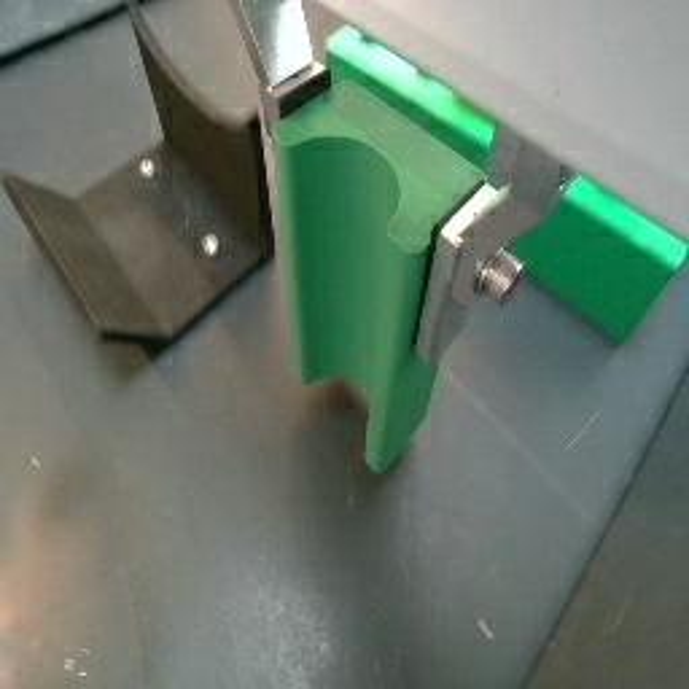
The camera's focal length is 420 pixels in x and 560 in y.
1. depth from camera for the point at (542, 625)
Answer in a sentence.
The depth is 17.8 cm.
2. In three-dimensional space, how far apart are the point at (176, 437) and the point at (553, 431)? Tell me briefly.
19.3 cm
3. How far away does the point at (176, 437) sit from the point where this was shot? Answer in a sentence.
The depth is 21.4 cm.
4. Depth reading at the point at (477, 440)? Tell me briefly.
21.5 cm or so.
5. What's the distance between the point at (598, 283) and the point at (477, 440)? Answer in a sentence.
I'd say 9.7 cm.
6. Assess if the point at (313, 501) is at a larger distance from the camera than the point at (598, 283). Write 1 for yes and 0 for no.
0
